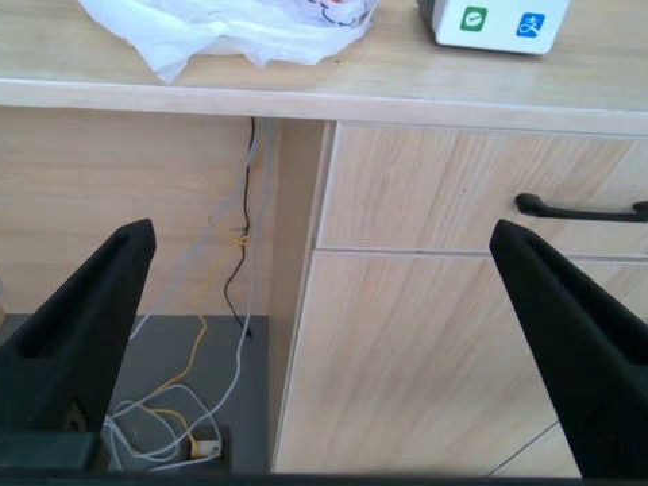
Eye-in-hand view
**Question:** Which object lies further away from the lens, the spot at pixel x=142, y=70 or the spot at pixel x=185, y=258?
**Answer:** The spot at pixel x=185, y=258

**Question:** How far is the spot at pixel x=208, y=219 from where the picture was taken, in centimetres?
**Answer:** Around 99.3 cm

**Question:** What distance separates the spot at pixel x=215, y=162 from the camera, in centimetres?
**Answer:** Around 88.6 cm

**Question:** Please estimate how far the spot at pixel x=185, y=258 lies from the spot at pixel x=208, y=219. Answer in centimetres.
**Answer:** Around 15.1 cm

